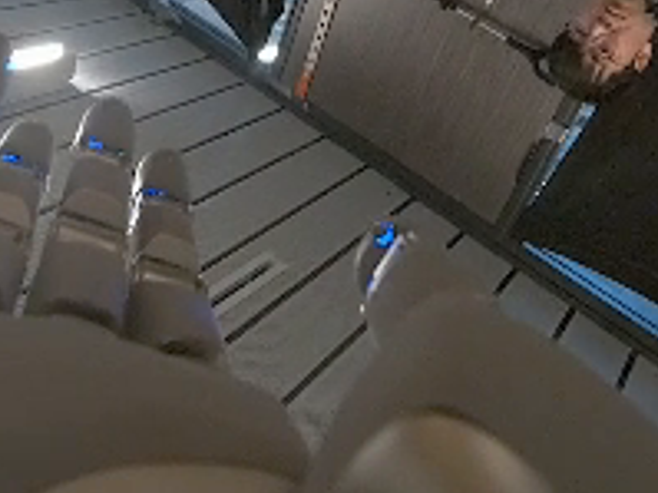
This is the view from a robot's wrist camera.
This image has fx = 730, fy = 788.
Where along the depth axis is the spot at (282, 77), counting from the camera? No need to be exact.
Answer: About 110 inches from the camera.
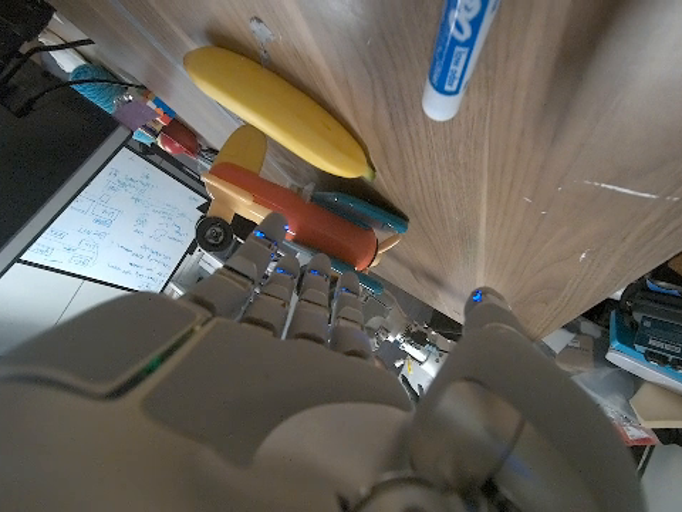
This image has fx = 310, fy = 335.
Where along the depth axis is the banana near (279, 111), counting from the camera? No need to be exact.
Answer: About 10 inches from the camera.
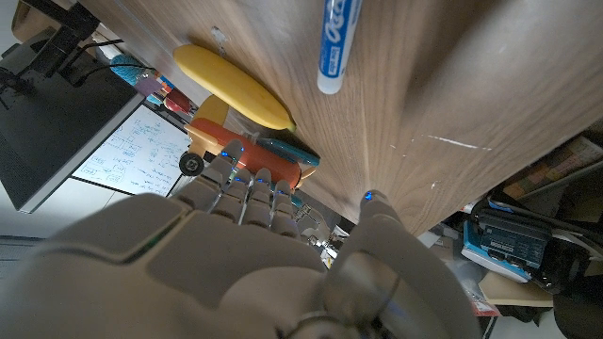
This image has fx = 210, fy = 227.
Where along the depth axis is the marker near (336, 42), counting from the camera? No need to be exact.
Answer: About 4 inches from the camera.
